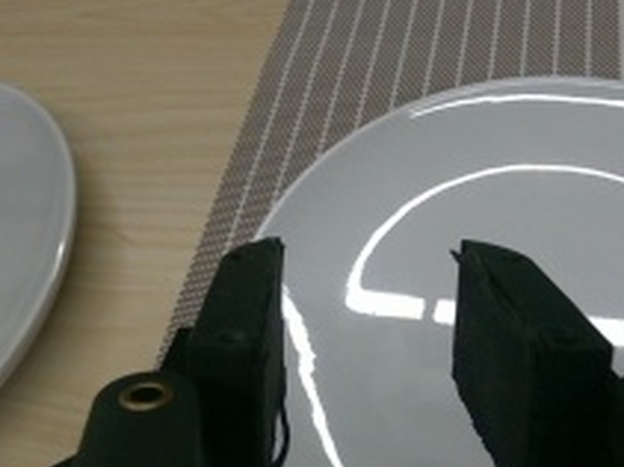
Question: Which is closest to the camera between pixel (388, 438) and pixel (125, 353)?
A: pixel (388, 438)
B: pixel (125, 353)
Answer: A: pixel (388, 438)

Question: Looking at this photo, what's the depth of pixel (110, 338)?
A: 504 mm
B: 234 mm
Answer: B: 234 mm

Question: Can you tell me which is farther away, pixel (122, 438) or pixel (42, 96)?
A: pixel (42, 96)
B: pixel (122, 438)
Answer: A: pixel (42, 96)

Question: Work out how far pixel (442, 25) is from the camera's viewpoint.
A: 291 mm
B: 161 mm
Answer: A: 291 mm

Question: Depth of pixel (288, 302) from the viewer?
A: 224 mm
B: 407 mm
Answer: A: 224 mm

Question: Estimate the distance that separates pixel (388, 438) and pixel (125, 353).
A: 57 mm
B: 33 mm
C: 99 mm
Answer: C: 99 mm

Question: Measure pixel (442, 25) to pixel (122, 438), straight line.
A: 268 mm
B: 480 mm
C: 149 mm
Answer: A: 268 mm

